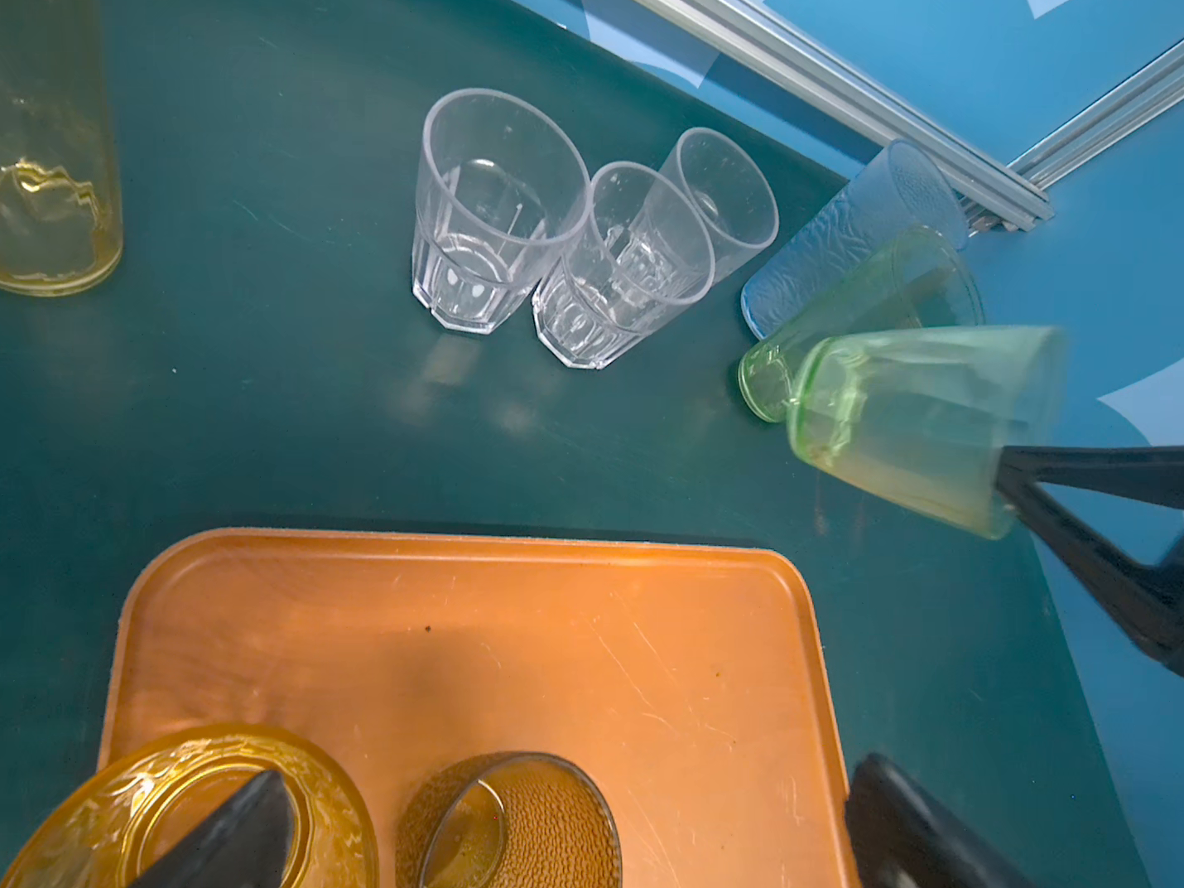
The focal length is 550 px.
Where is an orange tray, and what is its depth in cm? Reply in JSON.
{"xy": [420, 649], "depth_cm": 25.8}
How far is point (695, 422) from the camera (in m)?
0.395
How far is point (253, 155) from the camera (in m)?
0.297
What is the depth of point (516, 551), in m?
0.296
